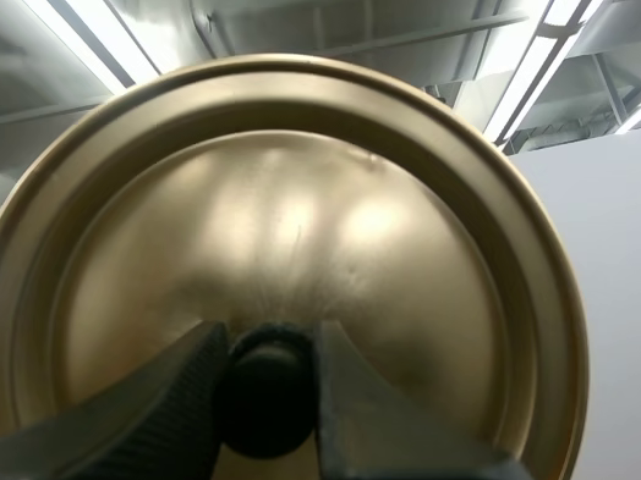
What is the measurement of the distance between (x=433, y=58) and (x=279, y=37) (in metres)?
0.882

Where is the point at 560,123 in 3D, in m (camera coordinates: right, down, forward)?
(1.952, -0.945, 3.801)

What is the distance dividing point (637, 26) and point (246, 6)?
2.097 metres

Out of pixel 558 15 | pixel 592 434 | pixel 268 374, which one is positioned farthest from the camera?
pixel 558 15

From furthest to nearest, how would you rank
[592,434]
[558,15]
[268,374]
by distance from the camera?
[558,15] > [592,434] > [268,374]

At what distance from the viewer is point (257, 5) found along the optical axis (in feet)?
6.605

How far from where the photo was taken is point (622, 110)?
332.3 cm

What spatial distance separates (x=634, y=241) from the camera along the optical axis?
0.545 m

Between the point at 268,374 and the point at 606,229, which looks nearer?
the point at 268,374

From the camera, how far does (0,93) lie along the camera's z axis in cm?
240.0

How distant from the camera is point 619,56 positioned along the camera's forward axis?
10.155 ft

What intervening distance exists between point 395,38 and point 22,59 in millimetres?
1798

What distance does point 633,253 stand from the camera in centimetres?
54.1

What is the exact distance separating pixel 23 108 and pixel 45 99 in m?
0.150

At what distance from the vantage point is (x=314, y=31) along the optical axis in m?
2.201

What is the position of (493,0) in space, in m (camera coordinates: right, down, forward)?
(0.817, -1.133, 2.185)

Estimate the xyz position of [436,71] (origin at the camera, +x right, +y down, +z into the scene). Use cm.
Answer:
(65.8, -96.3, 266.8)

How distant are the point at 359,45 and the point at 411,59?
1.140 feet

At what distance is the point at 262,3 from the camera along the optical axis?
6.573 ft

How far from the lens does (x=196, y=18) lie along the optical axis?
2.028m

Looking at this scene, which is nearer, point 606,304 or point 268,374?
point 268,374

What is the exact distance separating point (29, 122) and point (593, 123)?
410.8 cm
